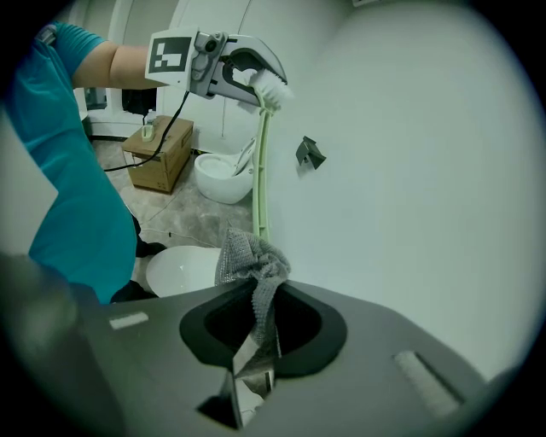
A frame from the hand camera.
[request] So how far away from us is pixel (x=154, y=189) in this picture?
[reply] The depth is 1.090 meters.
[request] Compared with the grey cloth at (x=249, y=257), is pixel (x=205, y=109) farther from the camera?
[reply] Yes
